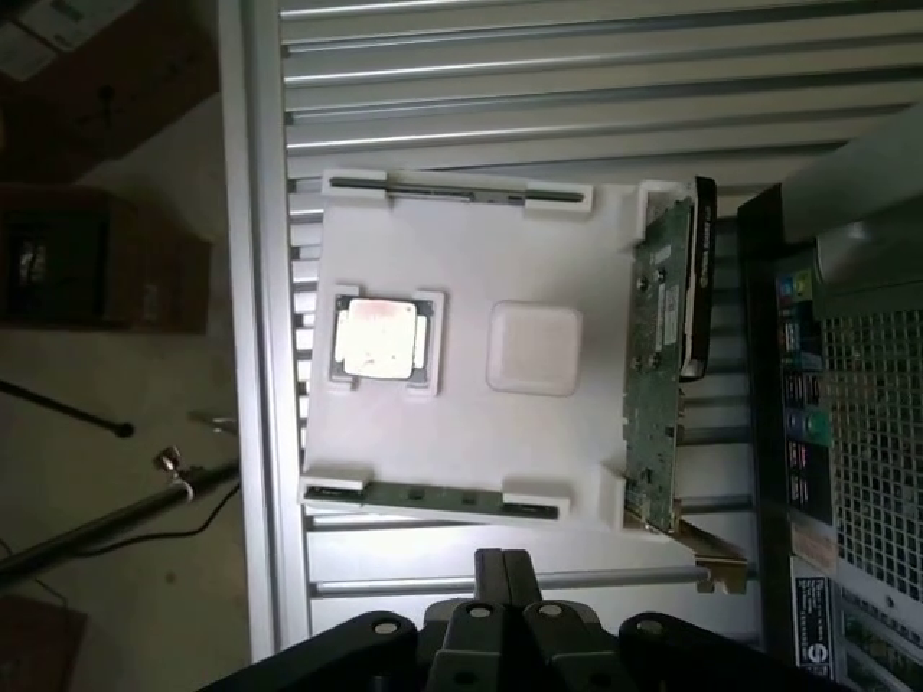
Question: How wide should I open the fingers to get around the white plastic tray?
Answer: 17.5 centimetres

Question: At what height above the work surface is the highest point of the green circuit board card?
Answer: 8.1 centimetres

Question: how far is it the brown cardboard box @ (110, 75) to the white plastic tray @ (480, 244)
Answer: 105.4 centimetres

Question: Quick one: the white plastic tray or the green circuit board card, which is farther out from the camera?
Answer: the white plastic tray

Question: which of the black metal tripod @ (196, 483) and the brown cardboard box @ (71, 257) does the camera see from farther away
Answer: the brown cardboard box

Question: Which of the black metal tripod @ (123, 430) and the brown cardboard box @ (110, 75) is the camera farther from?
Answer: the black metal tripod

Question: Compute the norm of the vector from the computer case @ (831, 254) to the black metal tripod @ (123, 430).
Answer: 133.6 centimetres

